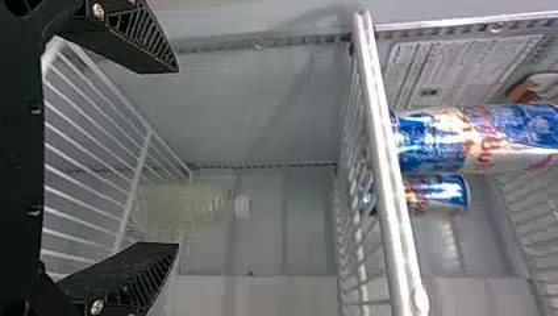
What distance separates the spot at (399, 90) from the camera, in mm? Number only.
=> 348
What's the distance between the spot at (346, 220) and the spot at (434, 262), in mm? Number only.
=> 160
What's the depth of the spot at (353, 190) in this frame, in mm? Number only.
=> 328
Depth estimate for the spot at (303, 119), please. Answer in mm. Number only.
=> 405
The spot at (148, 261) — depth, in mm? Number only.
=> 156
